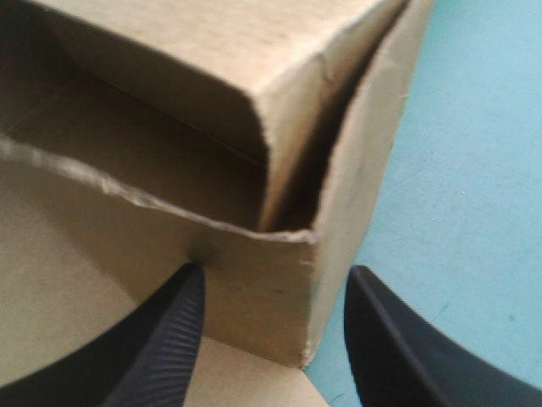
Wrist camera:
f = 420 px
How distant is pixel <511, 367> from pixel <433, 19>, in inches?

Approx. 11.6 inches.

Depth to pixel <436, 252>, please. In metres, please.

Approx. 0.271 metres.

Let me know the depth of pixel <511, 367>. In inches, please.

Approx. 9.2 inches.

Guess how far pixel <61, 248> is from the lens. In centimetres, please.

Approx. 27.3 centimetres.

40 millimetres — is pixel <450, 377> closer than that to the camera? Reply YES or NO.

NO.

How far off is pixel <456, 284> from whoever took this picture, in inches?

Approx. 10.2 inches.

